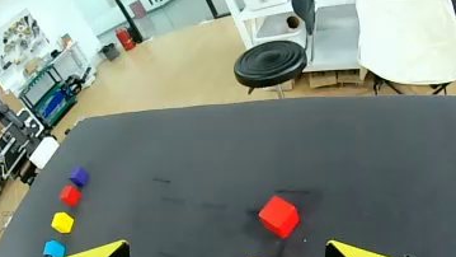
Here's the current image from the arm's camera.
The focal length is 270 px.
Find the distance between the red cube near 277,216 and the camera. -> 27.5 cm
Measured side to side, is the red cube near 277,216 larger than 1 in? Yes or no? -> yes
